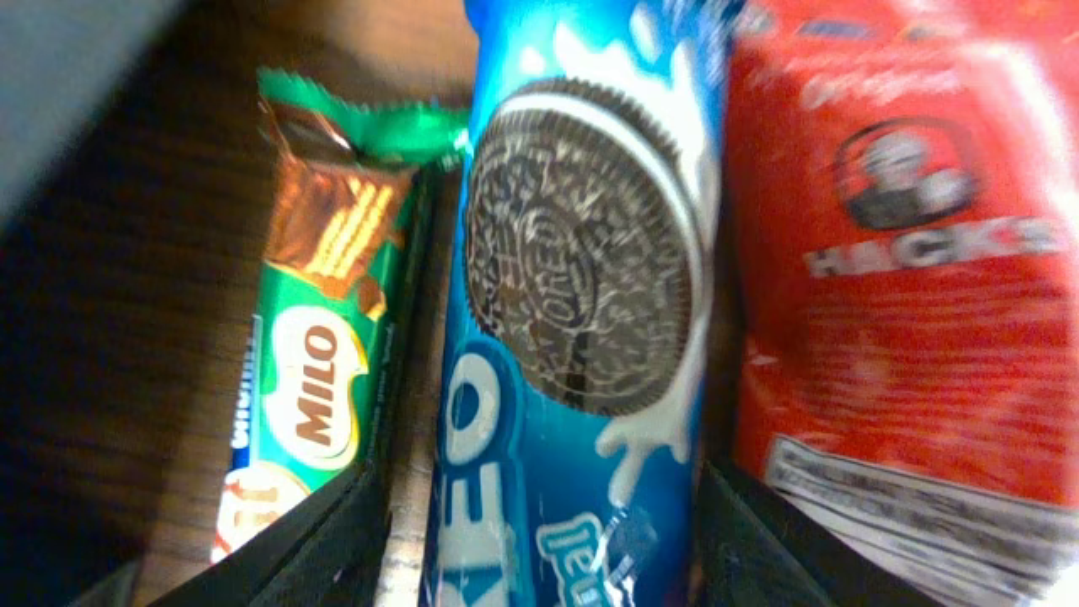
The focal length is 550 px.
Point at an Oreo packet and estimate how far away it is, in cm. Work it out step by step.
Location: (590, 209)
Opposite edges: (451, 293), (708, 312)
Size in pixels = sqrt((708 - 451)^2 + (312 - 293)^2) = 258 px
True size ≈ 3.9 cm
Distance = focal length * true size / size in pixels = 550 * 3.9 / 258 = 8.3 cm
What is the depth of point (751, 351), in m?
0.108
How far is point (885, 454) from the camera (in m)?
0.082
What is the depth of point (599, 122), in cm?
7.6
